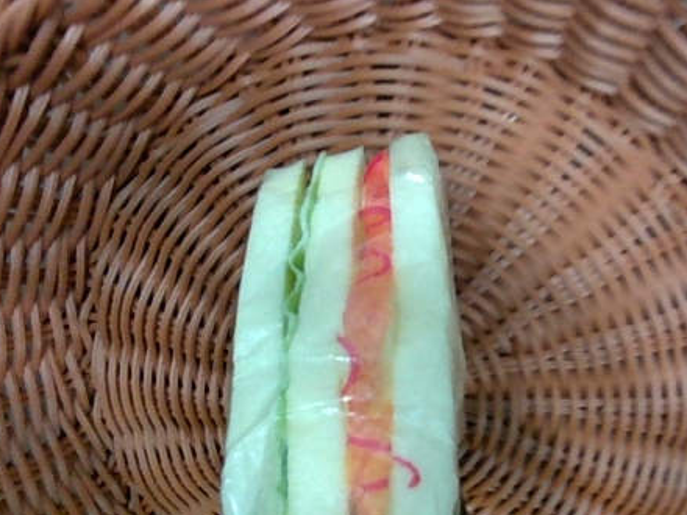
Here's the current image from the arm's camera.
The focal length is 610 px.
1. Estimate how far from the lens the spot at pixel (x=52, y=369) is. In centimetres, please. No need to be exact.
21
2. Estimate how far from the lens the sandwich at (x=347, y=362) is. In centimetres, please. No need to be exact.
12
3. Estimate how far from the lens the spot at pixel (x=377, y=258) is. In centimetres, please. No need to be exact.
14
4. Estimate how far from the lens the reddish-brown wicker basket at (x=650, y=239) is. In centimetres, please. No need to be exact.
17
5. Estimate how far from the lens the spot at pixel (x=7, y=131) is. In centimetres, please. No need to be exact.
18
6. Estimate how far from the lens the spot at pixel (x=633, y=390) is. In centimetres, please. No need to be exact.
18
